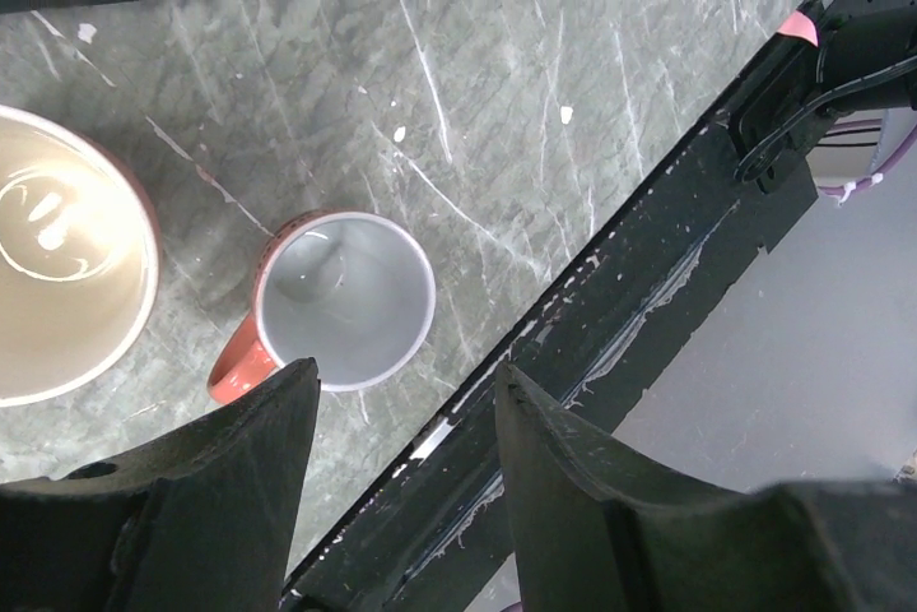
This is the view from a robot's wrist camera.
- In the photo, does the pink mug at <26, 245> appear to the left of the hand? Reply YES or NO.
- YES.
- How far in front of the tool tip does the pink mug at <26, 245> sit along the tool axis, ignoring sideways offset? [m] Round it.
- Around 0.08 m.
